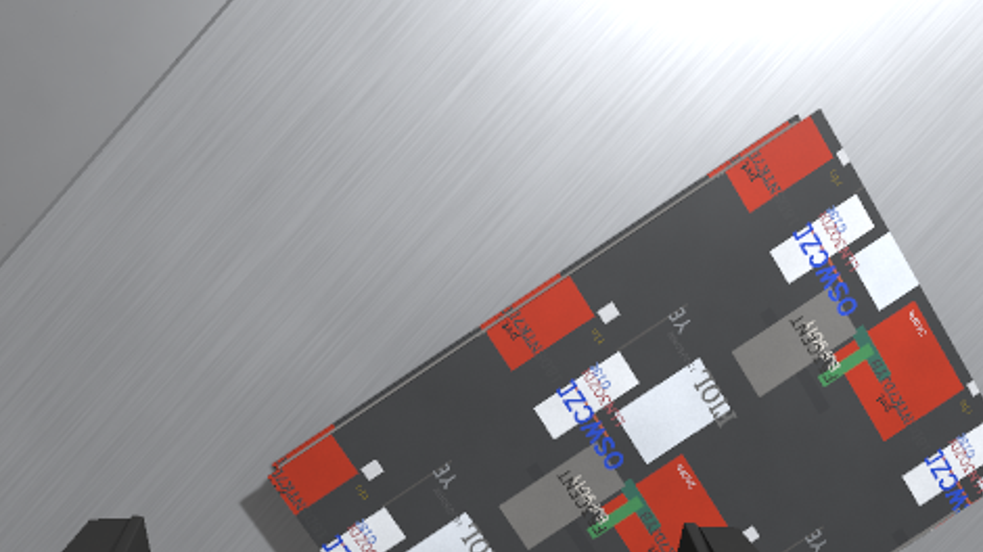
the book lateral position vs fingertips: 72 mm right.
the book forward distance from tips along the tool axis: 91 mm.
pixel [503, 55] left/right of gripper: Right.
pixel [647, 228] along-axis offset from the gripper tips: 113 mm.
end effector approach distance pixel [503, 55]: 140 mm.
